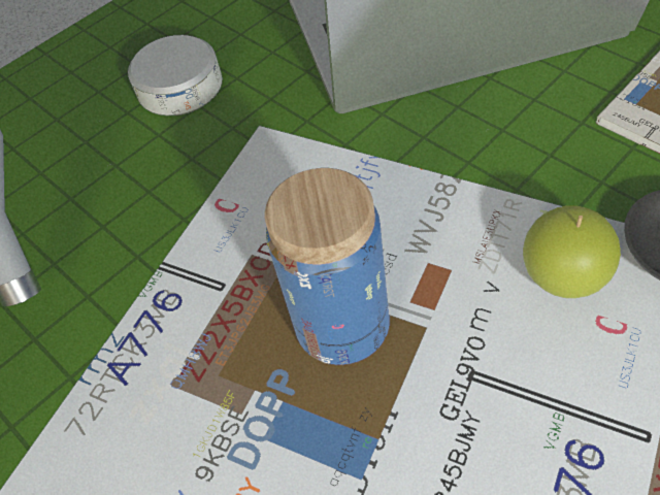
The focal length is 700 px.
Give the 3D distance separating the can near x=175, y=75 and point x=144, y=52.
5.3 centimetres
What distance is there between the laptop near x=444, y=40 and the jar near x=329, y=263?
29.1 centimetres
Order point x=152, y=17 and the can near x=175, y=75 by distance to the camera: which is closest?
the can near x=175, y=75
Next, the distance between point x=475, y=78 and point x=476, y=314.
26.1 centimetres
